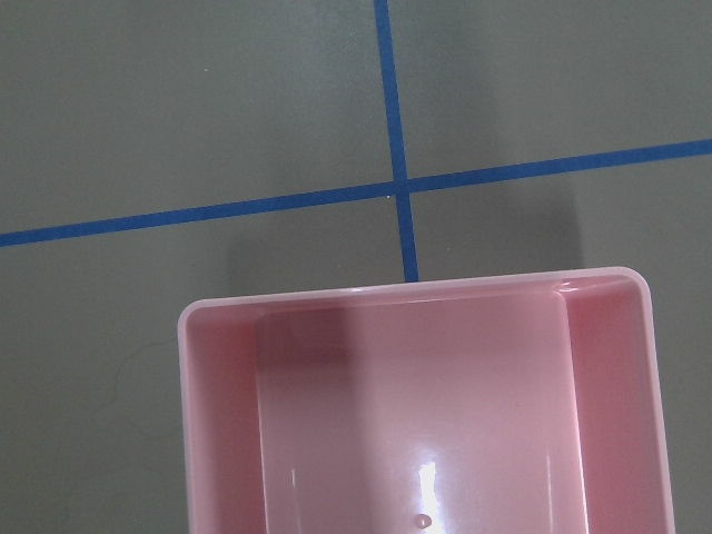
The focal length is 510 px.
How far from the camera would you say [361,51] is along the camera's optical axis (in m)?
0.384

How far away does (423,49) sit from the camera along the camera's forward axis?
37.9 centimetres

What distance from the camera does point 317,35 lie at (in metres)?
0.388

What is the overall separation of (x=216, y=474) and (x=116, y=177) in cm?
23.8

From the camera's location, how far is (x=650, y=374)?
255 mm

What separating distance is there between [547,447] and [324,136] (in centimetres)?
27.2

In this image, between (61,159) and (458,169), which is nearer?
(458,169)

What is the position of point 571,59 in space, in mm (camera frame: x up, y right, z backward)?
(148, 153, -368)

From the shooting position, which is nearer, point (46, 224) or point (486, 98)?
point (486, 98)

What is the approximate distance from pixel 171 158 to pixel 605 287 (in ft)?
1.033

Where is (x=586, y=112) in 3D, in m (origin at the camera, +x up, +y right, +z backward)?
(0.108, 0.163, -0.365)

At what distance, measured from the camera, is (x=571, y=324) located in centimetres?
35.4

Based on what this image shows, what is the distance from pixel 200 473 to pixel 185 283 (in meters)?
0.152

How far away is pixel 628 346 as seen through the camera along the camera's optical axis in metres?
0.276

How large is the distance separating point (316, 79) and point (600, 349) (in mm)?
271

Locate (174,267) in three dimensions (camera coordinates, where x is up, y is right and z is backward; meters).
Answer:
(-0.002, -0.139, -0.390)

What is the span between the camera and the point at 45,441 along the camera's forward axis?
0.394 meters

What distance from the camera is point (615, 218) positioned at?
36.0 centimetres

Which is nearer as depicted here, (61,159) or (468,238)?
(468,238)

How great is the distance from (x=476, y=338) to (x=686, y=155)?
194 mm

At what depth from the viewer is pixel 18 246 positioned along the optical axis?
40.3 centimetres
